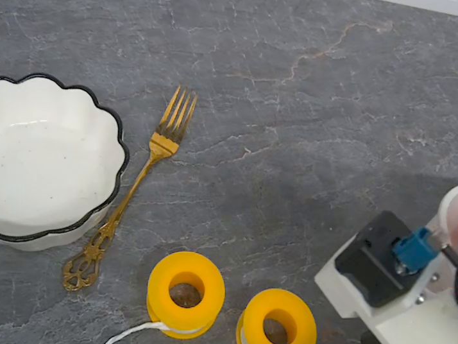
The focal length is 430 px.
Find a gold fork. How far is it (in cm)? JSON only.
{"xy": [169, 133], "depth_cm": 40.9}
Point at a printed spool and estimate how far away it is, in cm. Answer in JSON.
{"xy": [276, 304], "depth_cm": 33.1}
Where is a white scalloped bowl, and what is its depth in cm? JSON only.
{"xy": [28, 154], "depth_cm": 36.1}
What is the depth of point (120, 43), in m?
0.451
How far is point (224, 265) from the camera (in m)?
0.364
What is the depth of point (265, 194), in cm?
40.5
